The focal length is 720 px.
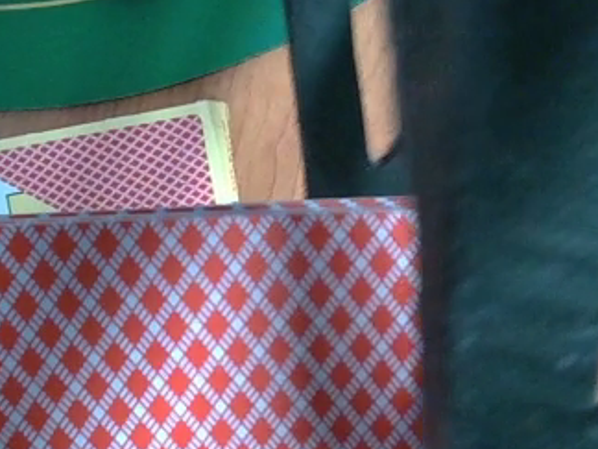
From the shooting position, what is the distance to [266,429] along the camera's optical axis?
0.067m

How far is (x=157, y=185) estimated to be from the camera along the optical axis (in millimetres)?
230

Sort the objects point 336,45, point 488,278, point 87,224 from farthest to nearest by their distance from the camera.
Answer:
point 336,45 > point 87,224 > point 488,278

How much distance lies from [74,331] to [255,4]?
19.9 centimetres

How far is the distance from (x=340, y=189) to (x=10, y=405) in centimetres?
6.3

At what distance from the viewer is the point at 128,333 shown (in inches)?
2.60

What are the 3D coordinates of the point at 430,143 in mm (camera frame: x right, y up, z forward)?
(7, 4, 39)

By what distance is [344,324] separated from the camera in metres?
0.067

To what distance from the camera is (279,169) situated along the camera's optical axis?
0.816ft

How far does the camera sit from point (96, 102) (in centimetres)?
25.0

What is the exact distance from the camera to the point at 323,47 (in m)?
0.107

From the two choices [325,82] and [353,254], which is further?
[325,82]

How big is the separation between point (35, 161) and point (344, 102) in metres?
0.153

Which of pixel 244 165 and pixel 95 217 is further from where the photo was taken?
pixel 244 165

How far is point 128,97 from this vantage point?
250 mm

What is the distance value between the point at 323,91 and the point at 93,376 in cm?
6.0

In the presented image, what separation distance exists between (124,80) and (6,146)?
4.6 centimetres

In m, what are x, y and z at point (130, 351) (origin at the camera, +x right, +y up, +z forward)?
(-0.016, -0.012, 0.066)

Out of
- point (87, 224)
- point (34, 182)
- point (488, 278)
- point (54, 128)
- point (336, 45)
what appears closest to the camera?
point (488, 278)

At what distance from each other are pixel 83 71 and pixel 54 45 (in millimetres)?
14

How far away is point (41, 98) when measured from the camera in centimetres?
25.0

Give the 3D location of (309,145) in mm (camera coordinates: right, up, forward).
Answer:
(1, 12, 112)

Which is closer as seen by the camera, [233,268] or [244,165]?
[233,268]
